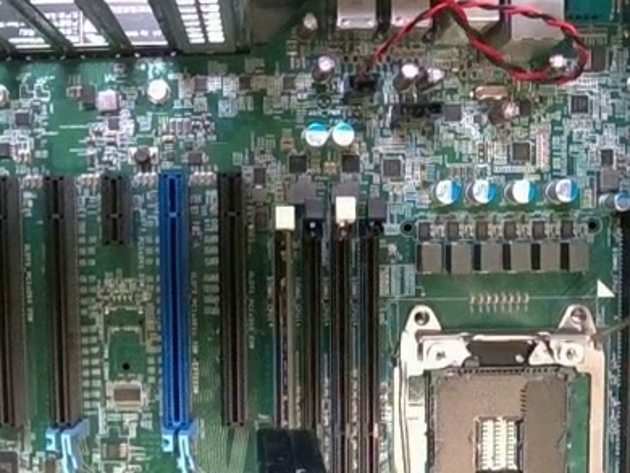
Input: Work out how far the empty CPU socket at column 496, row 430 is from the camera's viewpoint. Use inches. Answer in JSON.
Output: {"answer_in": 9}
Input: In the actual world, pixel column 36, row 210 is how far from pixel column 561, row 259? Use inches. Answer in JSON.
Output: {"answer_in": 7}
Input: how about pixel column 36, row 210, is it farther than 5 in from the camera
Answer in JSON.
Output: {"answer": true}
Input: From this vantage point, how far off is pixel column 394, row 179? Use inches. Answer in JSON.
Output: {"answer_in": 9}
